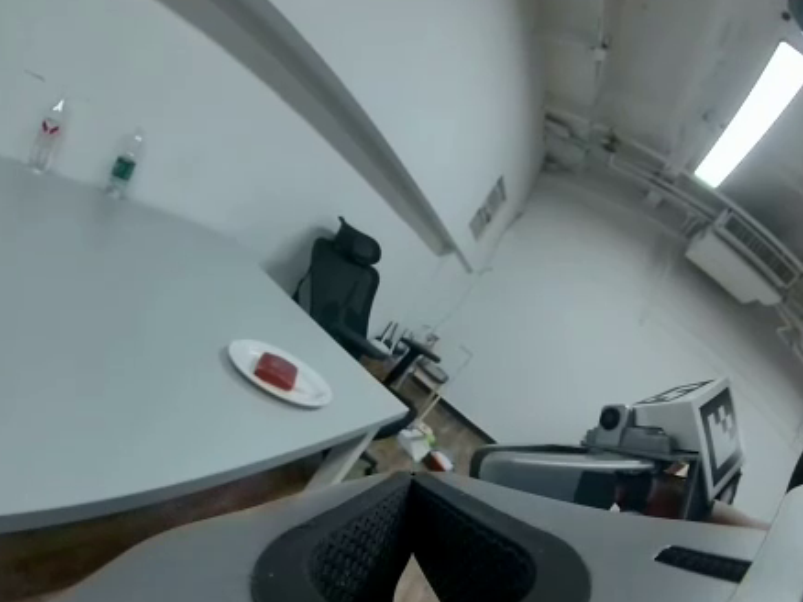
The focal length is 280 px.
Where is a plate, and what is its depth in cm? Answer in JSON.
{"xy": [252, 356], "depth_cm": 39.8}
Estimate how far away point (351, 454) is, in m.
0.585
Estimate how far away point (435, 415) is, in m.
2.758
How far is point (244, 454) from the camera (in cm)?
25.0
